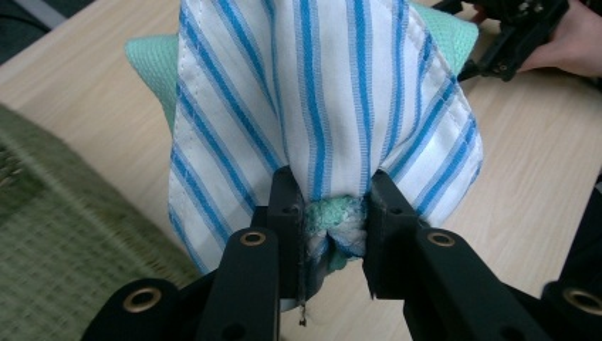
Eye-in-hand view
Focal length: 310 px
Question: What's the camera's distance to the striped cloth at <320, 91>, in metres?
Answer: 0.082 metres.

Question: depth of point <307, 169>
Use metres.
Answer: 0.087 metres.

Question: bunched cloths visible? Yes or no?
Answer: Yes.

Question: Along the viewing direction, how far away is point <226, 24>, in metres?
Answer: 0.096 metres.

